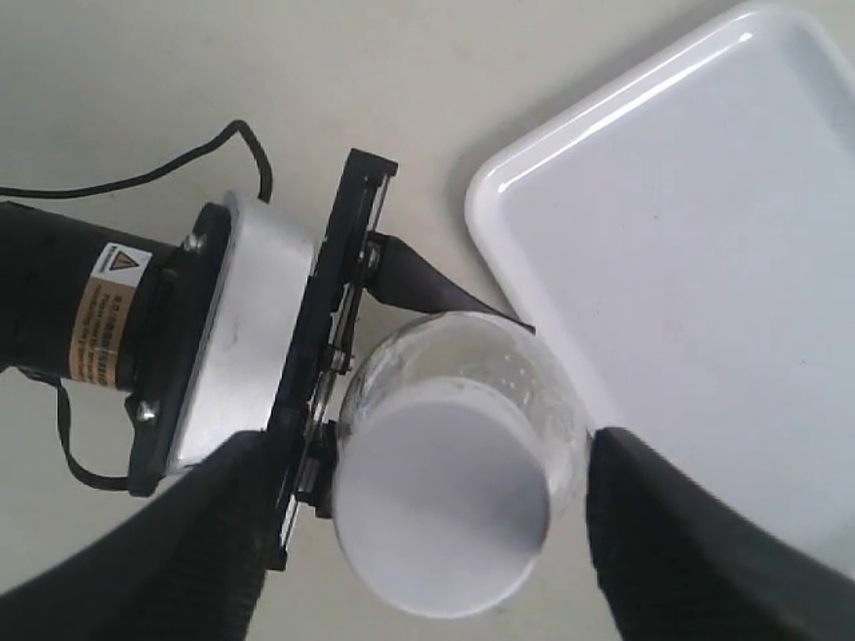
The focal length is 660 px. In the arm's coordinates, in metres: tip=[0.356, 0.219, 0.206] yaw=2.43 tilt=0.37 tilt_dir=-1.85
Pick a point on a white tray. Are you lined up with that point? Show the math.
White tray: at (665, 227)
Going straight down, the gripper lands at: (434, 481)
Gap right in the image ≈ 0.087 m
Gap up in the image ≈ 0.066 m
Image right, in the arm's axes = (cos(yaw), sin(yaw)) = (cos(2.43), sin(2.43)) = (-0.757, 0.653)
Image up, in the arm's axes = (-sin(yaw), cos(yaw)) = (-0.653, -0.757)
Move = gap right · image right + gap up · image up = 0.087 · (-0.757, 0.653) + 0.066 · (-0.653, -0.757) = (-0.109, 0.007) m
Goal = tip + move = (0.356, 0.219) + (-0.109, 0.007) = (0.247, 0.226) m
Distance to move = √((-0.109)² + 0.007²) = 0.109 m
Lined up (within 0.02 m)? 0.109 ≥ 0.02, so no
